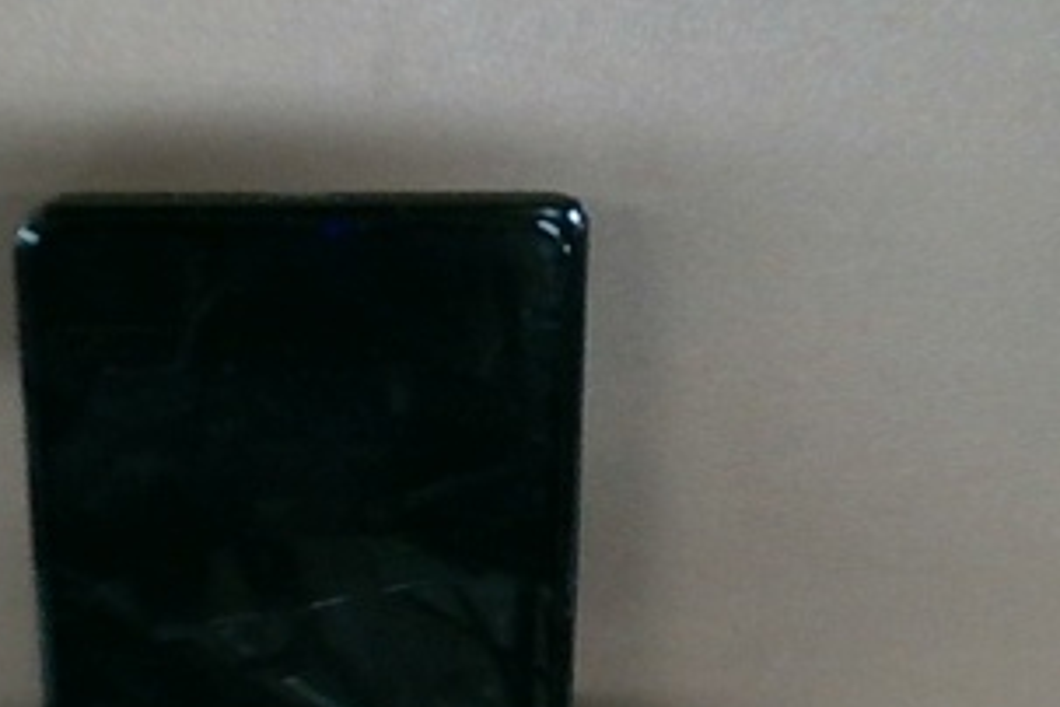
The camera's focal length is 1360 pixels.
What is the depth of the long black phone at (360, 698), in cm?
17.6
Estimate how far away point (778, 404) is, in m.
0.181
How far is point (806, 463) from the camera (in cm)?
18.3
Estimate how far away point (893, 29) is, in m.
0.168
